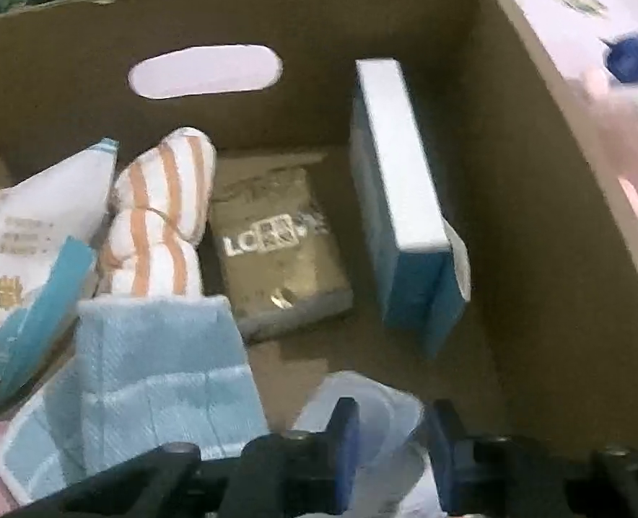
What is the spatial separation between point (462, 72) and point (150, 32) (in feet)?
0.513

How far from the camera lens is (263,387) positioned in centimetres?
23.4

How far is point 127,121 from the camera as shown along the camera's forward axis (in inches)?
10.95

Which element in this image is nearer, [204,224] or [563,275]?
[563,275]

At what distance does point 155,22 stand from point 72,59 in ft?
0.157

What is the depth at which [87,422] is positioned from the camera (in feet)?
0.497

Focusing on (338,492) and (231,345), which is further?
(231,345)

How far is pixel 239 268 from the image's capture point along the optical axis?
0.237 metres

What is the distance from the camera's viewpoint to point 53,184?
23.4 centimetres

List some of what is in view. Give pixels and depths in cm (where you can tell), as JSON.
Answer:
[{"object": "orange-striped cloth roll", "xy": [155, 224], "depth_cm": 23.1}, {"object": "blue-and-white carton", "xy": [404, 207], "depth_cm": 20.2}, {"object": "white cup", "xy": [374, 414]}, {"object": "gold packet", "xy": [275, 242], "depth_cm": 24.2}, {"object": "white snack bag", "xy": [23, 242], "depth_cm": 22.5}, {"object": "folded blue towel", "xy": [160, 363], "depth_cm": 17.7}]

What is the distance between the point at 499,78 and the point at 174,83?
0.179m

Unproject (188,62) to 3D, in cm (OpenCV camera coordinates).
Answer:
(-8.0, -11.6, 30.1)

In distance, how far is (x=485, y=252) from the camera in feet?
0.810

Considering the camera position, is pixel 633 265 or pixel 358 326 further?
pixel 358 326

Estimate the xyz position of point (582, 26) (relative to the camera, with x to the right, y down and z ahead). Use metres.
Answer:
(0.234, -0.220, 0.422)

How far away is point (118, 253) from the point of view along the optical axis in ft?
0.731

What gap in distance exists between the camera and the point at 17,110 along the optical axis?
0.254 meters

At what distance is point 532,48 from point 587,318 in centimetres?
11.2
